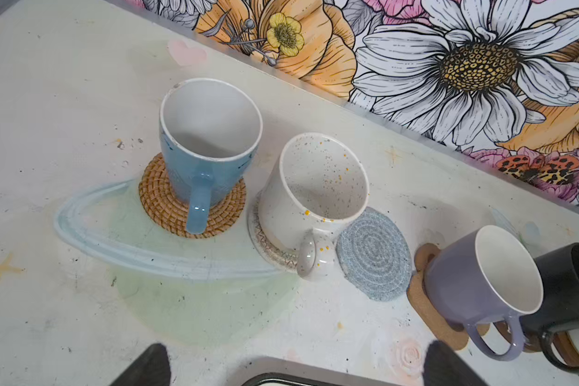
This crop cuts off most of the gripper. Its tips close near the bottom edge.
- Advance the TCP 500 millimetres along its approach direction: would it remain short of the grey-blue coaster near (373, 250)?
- No
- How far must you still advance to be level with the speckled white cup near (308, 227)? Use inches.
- About 6.4 inches.
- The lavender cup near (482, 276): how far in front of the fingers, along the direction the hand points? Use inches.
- Approximately 6.9 inches.
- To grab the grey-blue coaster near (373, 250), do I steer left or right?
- From what I can see, right.
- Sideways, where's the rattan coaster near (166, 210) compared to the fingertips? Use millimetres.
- 128 millimetres to the left to line up with the rattan coaster near (166, 210).
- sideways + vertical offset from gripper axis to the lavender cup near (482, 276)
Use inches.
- To line the gripper up with the lavender cup near (482, 276) in its own frame, it should move 7.3 inches to the right and 5.1 inches down.
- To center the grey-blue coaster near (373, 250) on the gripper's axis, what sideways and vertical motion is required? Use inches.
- The in-plane displacement from the gripper axis to the grey-blue coaster near (373, 250) amounts to 3.7 inches to the right and 6.0 inches down.
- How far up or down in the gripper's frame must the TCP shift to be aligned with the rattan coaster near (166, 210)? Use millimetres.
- In gripper coordinates, the vertical correction needed to align with the rattan coaster near (166, 210) is 73 millimetres down.
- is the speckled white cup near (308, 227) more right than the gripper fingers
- Yes
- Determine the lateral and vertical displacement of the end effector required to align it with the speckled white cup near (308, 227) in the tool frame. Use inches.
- The in-plane displacement from the gripper axis to the speckled white cup near (308, 227) amounts to 0.4 inches to the right and 2.5 inches down.
